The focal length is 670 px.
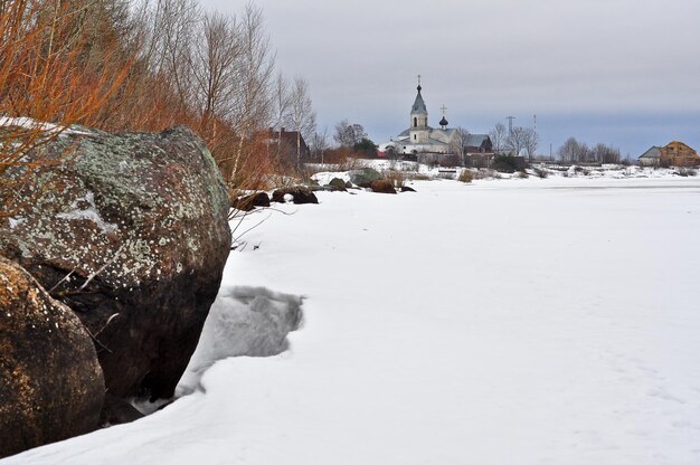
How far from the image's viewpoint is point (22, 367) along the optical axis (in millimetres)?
2990

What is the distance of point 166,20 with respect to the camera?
58.4 ft

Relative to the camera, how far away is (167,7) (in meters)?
17.9

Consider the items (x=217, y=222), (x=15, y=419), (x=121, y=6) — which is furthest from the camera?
(x=121, y=6)

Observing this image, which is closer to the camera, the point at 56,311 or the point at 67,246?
the point at 56,311

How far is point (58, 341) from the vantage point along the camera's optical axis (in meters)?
3.17

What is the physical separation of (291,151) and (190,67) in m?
17.4

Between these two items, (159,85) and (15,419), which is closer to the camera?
(15,419)

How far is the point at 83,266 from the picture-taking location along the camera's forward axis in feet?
12.8

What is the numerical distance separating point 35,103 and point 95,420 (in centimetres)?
176

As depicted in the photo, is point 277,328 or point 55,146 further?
point 277,328

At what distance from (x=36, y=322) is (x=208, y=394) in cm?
98

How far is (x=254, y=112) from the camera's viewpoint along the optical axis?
13.7m

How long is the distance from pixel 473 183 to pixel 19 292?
139 ft

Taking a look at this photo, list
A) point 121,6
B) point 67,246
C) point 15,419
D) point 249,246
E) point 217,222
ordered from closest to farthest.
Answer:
point 15,419 < point 67,246 < point 217,222 < point 249,246 < point 121,6

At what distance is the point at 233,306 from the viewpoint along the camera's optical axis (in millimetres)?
5938

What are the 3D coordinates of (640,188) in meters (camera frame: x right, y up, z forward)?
(15.70, 2.39, 36.12)

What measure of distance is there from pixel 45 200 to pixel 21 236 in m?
0.33

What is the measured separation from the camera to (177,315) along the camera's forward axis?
14.4 feet

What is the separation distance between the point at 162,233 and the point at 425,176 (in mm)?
45106

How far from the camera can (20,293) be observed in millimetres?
3100

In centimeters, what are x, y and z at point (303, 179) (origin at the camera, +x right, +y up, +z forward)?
(-198, 226, 2845)

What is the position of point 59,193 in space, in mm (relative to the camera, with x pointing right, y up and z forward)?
(-1786, 237, 4109)
